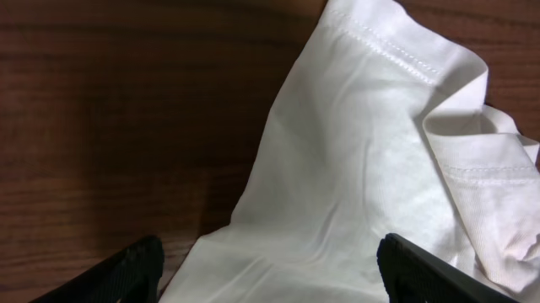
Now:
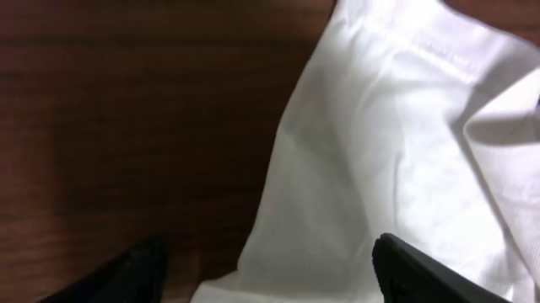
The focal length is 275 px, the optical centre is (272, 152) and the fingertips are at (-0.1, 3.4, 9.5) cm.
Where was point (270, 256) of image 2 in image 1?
[257, 216]
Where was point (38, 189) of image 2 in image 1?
[68, 152]
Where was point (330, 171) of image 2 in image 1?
[310, 151]
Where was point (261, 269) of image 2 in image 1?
[249, 226]
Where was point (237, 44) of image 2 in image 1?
[238, 41]
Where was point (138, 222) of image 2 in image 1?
[150, 183]
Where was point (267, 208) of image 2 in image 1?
[256, 178]
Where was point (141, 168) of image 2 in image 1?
[154, 139]
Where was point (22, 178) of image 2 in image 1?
[56, 142]
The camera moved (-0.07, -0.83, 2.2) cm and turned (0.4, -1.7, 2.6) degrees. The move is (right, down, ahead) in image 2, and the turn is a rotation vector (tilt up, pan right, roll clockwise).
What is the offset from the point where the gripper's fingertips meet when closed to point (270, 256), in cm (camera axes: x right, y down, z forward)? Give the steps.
Same point in image 1: (257, 216)
Lens distortion: small
With the camera's turn undone = (257, 216) rotated by (-0.4, 1.7, -2.6) degrees = (268, 218)
Shift in y = 218 - 256 = -38 px
Pixels from centre = 218 - 152 = 66 px
Depth = (focal length * move down - pixels from centre * move ahead) / shift = (275 * (-0.83) - 66 * 2.2) / (-38) = (-228.25 - 145.2) / (-38) = -373.45 / (-38) = 9.8 cm
Right of the camera = (x - centre x) * depth / focal length = (270 - 272) * 9.8 / 275 = -0.1 cm
Down from the camera = (y - centre y) * depth / focal length = (256 - 152) * 9.8 / 275 = 3.7 cm
Offset = (right, down, depth) - fingertips = (-0.1, 3.7, 9.8) - (-0.1, 3.4, 9.5) = (0.0, 0.3, 0.3) cm
Would closing now pinch that exact spot? yes
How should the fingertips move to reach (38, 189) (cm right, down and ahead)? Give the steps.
Same point in image 1: (68, 152)
Lens distortion: small
With the camera's turn undone = (68, 152) rotated by (-0.4, 1.7, -2.6) degrees = (81, 163)
Shift in x = 81 - 38 = 43 px
Pixels from centre = 81 - 272 = -191 px
Depth = (focal length * move right - pixels from centre * move ahead) / shift = (275 * (-0.07) - (-191) * 2.2) / 43 = (-19.25 - (-420.2)) / 43 = 400.95 / 43 = 9.3 cm
Right of the camera = (x - centre x) * depth / focal length = (38 - 272) * 9.3 / 275 = -7.9 cm
Down from the camera = (y - centre y) * depth / focal length = (189 - 152) * 9.3 / 275 = 1.3 cm
Offset = (right, down, depth) - fingertips = (-7.9, 1.3, 9.3) - (-0.1, 3.4, 9.5) = (-7.8, -2.1, -0.2) cm
Would closing now pinch that exact spot? no
